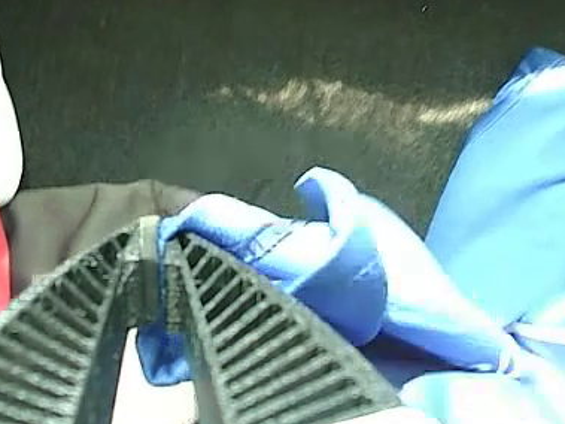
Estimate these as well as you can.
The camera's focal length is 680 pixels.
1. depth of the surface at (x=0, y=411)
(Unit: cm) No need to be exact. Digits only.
8
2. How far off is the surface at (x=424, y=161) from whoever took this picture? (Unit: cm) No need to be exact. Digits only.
31
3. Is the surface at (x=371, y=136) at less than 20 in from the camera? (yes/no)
yes
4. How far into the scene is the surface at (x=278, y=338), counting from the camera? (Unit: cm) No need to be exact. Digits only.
10
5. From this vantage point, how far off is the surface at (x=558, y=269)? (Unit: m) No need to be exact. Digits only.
0.28
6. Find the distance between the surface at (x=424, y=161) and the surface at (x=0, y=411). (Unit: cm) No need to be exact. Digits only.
25
